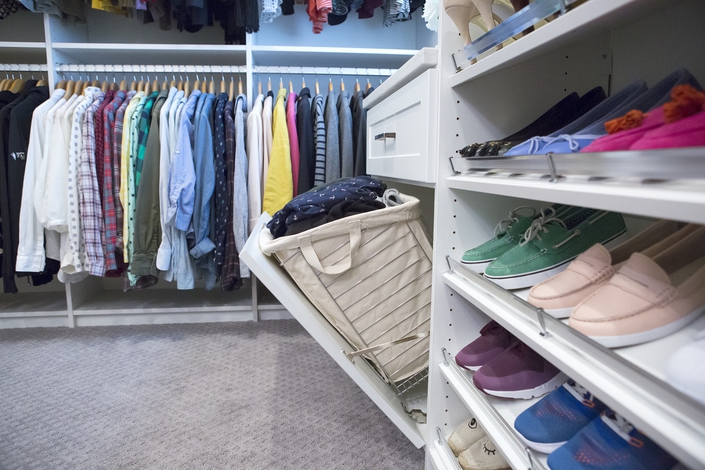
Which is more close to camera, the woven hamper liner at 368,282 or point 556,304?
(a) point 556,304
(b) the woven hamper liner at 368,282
a

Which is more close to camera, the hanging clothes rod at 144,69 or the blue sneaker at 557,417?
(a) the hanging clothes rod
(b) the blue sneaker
b

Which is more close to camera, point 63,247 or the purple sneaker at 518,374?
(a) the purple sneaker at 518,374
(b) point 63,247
a

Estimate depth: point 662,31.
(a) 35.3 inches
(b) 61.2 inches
a

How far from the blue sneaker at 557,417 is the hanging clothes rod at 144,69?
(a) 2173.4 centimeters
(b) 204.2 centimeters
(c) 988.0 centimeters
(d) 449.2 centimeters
b

